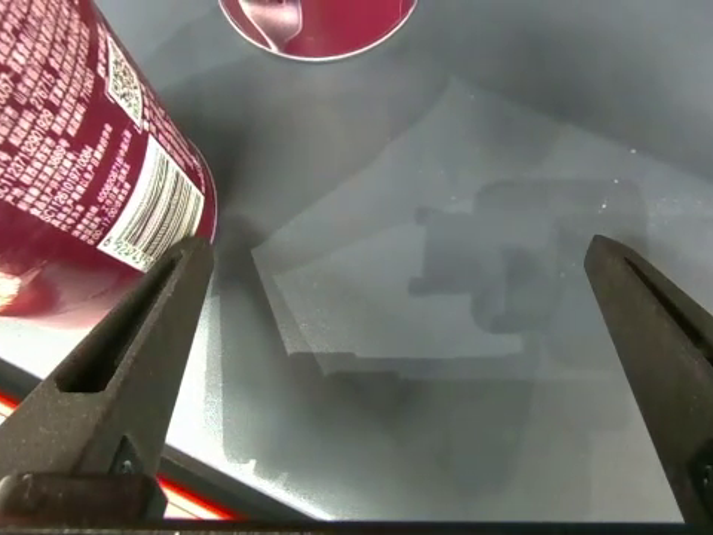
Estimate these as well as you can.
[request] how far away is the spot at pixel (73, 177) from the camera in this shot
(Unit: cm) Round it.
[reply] 8 cm.
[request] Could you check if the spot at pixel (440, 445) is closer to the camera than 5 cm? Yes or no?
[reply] No.
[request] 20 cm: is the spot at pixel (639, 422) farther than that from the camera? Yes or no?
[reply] No.
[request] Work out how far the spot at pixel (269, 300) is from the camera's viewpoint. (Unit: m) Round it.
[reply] 0.13 m.
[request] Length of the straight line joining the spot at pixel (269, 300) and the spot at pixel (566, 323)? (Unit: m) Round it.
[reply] 0.08 m.
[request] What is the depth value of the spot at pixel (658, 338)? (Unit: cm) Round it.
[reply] 9 cm.
